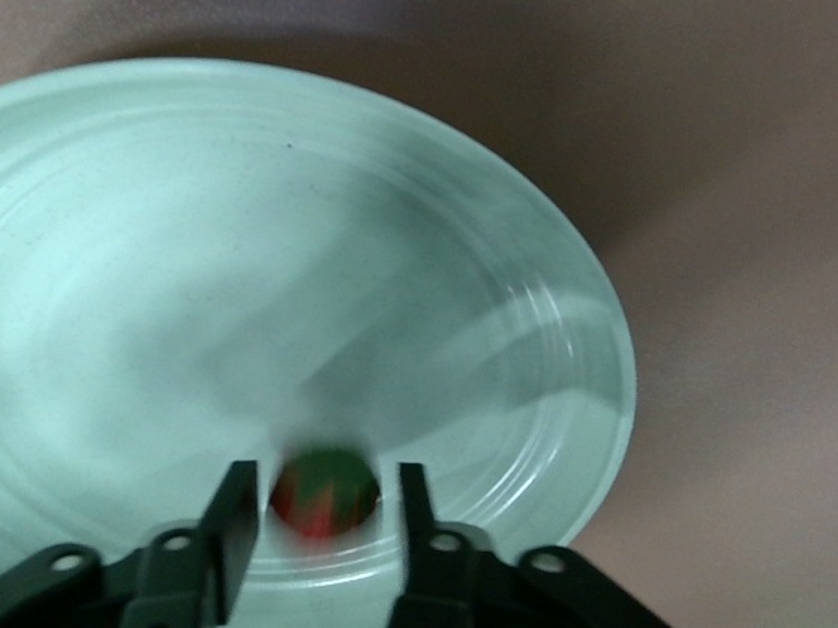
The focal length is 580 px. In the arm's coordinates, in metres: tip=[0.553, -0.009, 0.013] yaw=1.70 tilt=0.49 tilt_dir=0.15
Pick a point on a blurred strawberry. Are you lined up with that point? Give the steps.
Blurred strawberry: at (324, 490)
Where the gripper would land: (326, 494)
Gap right in the picture ≈ 0.001 m
Gap up in the picture ≈ 0.014 m
Picture right, in the arm's axes = (cos(yaw), sin(yaw)) = (cos(1.70), sin(1.70)) = (-0.129, 0.992)
Picture up, in the arm's axes = (-sin(yaw), cos(yaw)) = (-0.992, -0.129)
Move = gap right × picture right + gap up × picture up = 0.001 × (-0.129, 0.992) + 0.014 × (-0.992, -0.129) = (-0.014, -0.001) m
New position = tip + move = (0.553, -0.009) + (-0.014, -0.001) = (0.539, -0.010) m
Distance to move = √((-0.014)² + (-0.001)²) = 0.014 m
Lined up (within 0.02 m)? 0.014 < 0.02, so yes
